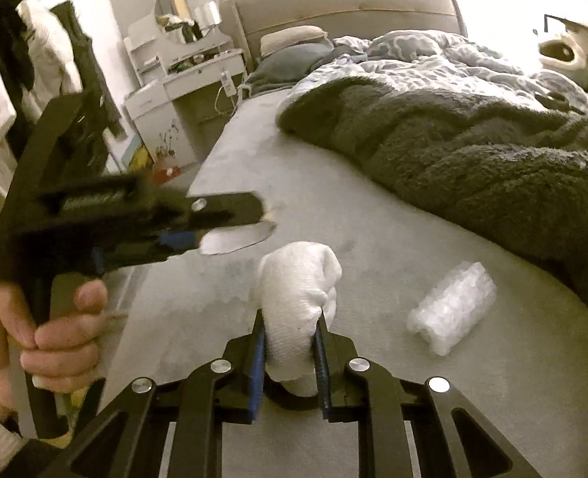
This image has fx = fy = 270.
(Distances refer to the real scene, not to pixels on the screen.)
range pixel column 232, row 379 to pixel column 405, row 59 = 1348 mm.
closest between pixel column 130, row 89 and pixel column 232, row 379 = Pixel column 232, row 379.
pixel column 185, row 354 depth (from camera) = 180 mm.
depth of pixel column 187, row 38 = 1252 mm.
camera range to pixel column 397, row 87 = 278 mm.
